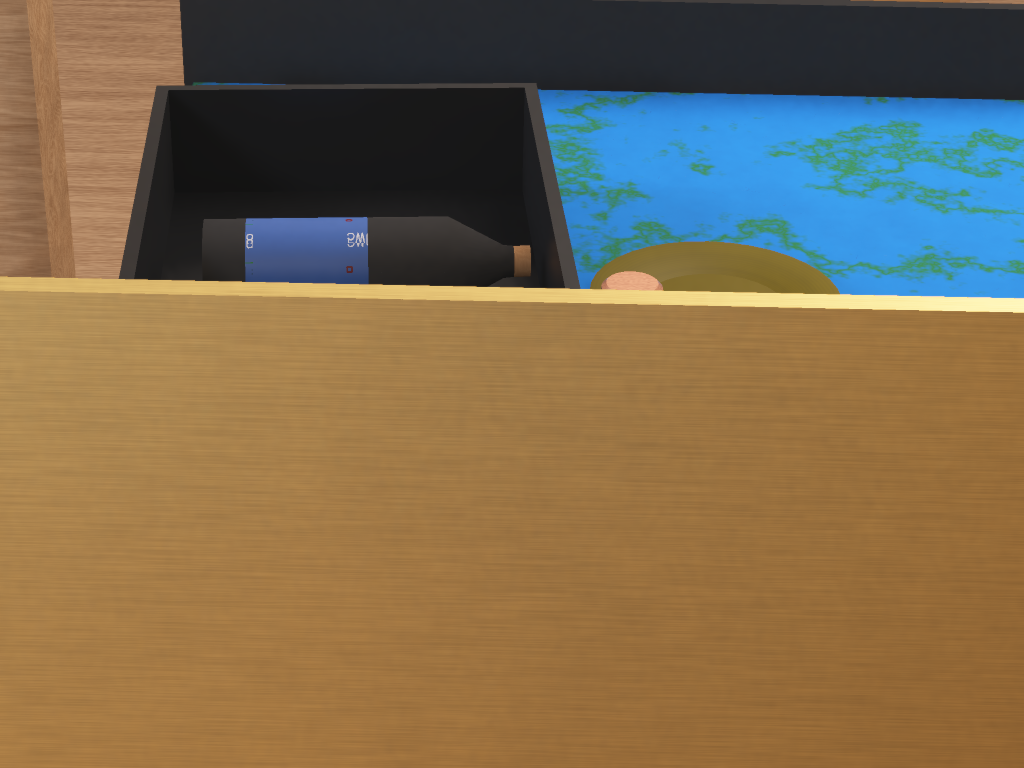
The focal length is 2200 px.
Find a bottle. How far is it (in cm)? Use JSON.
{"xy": [357, 252], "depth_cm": 207.0}
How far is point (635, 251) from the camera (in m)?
2.221
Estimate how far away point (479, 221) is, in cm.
230.7
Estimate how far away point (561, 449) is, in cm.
144.9
